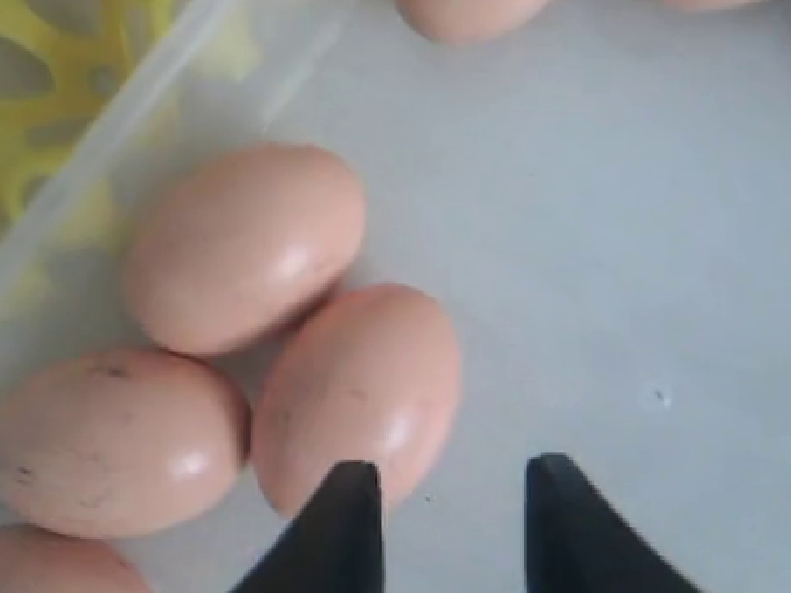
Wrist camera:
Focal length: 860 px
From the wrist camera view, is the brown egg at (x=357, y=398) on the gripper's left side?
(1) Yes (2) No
1
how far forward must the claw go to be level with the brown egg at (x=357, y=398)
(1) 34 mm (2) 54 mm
2
